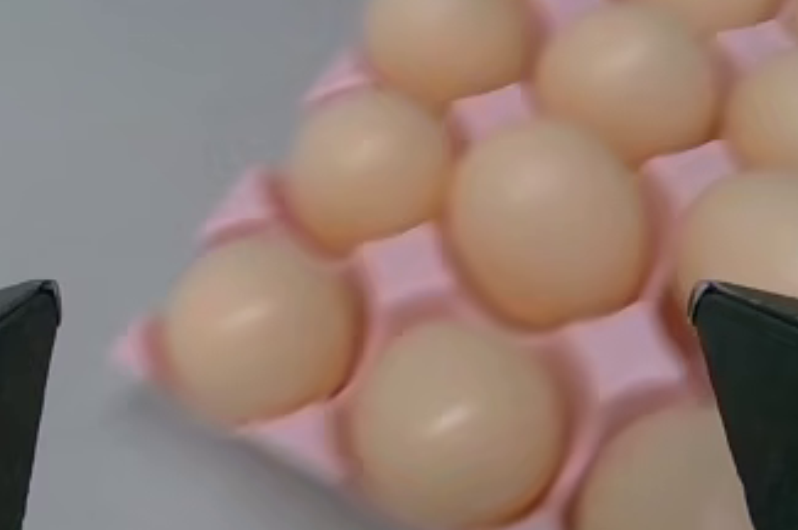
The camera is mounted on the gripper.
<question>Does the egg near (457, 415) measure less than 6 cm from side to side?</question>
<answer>Yes.</answer>
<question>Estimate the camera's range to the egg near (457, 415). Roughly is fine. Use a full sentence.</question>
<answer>Relative to the camera, the egg near (457, 415) sits at a depth of 16 cm.</answer>
